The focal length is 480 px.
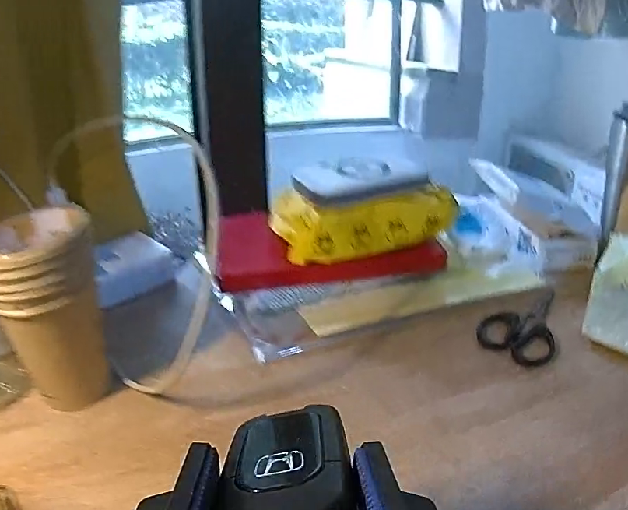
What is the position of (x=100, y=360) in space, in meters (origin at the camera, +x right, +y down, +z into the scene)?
(-0.131, 0.062, 0.269)

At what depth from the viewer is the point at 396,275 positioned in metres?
0.37

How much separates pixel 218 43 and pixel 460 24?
1852 mm

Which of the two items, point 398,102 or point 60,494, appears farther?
point 398,102

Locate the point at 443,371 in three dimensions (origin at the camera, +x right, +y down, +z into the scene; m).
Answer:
(0.084, 0.073, 0.295)

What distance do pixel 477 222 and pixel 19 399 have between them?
1.326 ft

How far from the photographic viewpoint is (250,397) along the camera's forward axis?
278 millimetres

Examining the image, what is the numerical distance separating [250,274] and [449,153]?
2.04 metres

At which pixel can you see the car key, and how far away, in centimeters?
(281,482), 10.5 centimeters

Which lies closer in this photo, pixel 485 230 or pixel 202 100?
pixel 485 230

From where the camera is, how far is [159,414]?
0.26 m

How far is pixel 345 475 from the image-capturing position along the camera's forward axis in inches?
4.25

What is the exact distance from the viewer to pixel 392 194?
13.69 inches

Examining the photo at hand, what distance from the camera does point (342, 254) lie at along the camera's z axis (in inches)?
13.74

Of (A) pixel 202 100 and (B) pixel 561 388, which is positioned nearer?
(B) pixel 561 388

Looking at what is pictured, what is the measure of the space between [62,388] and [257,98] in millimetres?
347

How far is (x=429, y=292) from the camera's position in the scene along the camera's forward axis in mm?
367

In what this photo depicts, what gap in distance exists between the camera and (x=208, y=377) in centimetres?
29.3
